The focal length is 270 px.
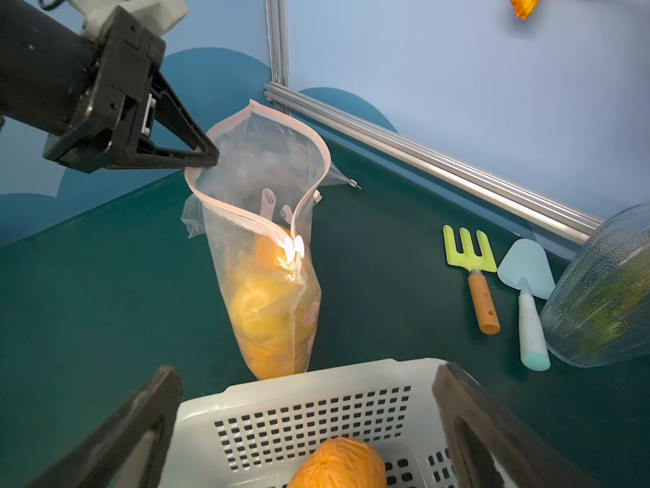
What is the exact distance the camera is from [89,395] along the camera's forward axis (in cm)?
30.1

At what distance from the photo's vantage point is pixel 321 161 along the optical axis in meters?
0.239

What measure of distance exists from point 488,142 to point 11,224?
0.856 metres

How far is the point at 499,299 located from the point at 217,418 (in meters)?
0.394

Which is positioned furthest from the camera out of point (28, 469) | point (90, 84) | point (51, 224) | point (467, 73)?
point (51, 224)

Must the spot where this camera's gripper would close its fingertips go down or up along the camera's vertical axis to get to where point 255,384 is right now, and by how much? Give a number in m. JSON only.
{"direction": "down", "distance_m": 0.061}

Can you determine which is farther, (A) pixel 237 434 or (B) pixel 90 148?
(A) pixel 237 434

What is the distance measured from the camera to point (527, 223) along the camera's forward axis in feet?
1.556

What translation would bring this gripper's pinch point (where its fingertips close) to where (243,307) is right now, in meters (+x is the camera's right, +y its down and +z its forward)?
(-0.061, 0.002, 0.128)

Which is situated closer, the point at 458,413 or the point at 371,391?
the point at 458,413

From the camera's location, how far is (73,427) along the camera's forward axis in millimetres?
282

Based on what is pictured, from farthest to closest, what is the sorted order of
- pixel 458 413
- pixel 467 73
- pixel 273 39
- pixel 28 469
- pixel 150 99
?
1. pixel 273 39
2. pixel 467 73
3. pixel 28 469
4. pixel 150 99
5. pixel 458 413

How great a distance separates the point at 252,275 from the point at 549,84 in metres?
0.459

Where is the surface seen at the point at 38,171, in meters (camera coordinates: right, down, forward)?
(-0.519, -0.122, 0.443)

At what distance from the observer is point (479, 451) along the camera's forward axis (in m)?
0.087

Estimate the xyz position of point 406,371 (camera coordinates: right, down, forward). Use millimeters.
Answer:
(67, 99, 242)

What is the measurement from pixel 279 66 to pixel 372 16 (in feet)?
0.902

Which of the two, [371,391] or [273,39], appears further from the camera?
[273,39]

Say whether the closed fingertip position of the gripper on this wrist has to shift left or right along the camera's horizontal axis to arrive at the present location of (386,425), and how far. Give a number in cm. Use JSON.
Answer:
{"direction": "right", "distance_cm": 6.5}

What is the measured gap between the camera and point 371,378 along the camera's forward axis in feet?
0.780

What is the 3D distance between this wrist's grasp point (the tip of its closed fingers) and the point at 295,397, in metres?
0.149

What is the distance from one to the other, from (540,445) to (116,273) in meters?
0.506

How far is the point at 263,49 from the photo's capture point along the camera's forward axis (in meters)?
0.649

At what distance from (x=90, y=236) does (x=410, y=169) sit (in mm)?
618

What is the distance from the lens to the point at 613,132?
1.221 feet

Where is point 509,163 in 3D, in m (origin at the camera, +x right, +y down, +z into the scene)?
(0.295, -0.123, 0.465)

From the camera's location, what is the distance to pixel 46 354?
32.5 centimetres
